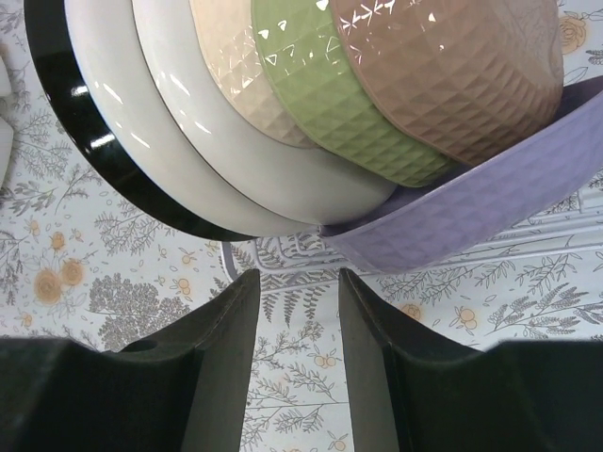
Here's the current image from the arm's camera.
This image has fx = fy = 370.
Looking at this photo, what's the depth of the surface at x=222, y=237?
207 millimeters

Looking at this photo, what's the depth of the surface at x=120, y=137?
160 millimeters

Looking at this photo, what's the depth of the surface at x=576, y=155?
134 millimeters

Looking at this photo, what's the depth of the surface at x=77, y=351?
36 millimeters

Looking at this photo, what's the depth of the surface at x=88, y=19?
152 millimeters

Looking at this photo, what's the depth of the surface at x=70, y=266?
402 millimeters

